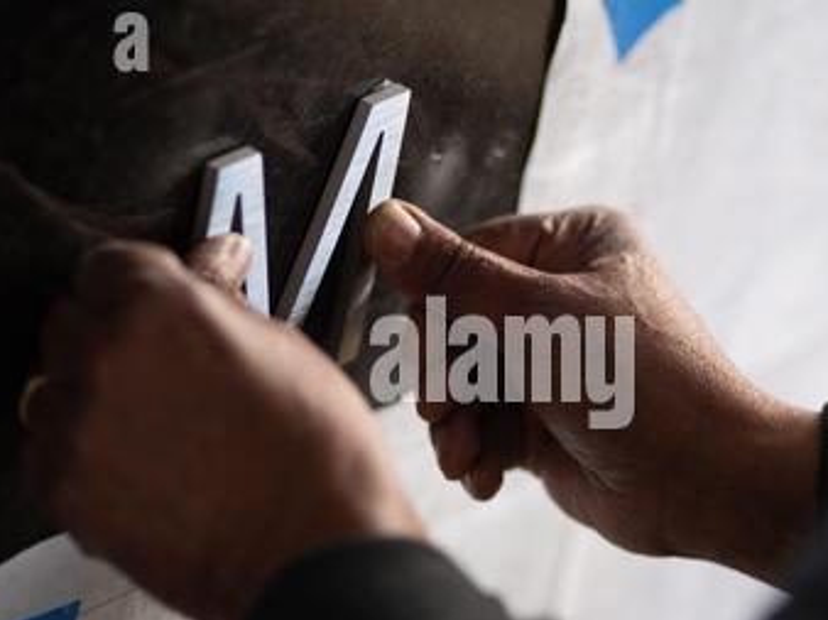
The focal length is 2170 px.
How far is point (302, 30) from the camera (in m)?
0.731
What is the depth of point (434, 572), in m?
0.616
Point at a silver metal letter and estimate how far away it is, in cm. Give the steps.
Position in the image: (336, 214)
Endpoints: (336, 356), (388, 84)
Size in the image = √((388 - 336)² + (356 - 84)²) = 277 px
Physical size ≈ 10.0 cm
Depth = focal length × physical size / size in the image = 2170 × 10.0 / 277 = 78.3 cm
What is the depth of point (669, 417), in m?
0.823
